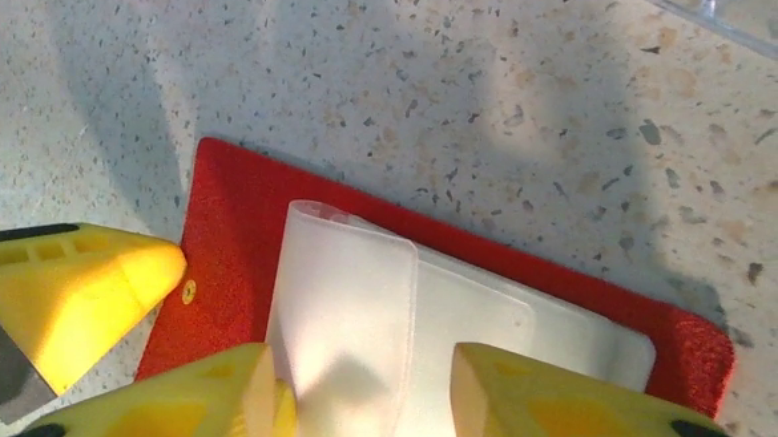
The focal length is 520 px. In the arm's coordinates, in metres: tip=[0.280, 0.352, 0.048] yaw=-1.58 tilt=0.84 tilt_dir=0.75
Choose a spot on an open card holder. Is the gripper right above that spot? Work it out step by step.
Open card holder: at (226, 205)
Going straight down, the gripper lands at: (442, 341)
Error right in the image ≈ -0.081 m
Error up in the image ≈ 0.034 m
Image right, in the arm's axes = (cos(yaw), sin(yaw)) = (cos(-1.58), sin(-1.58)) = (-0.009, -1.000)
Image up, in the arm's axes = (-sin(yaw), cos(yaw)) = (1.000, -0.009)
Move = error right · image right + error up · image up = -0.081 · (-0.009, -1.000) + 0.034 · (1.000, -0.009) = (0.035, 0.081) m
Goal = tip + move = (0.280, 0.352) + (0.035, 0.081) = (0.315, 0.433) m
Length of the move = √(0.035² + 0.081²) = 0.088 m
Lined up (within 0.02 m)? 0.088 ≥ 0.02, so no
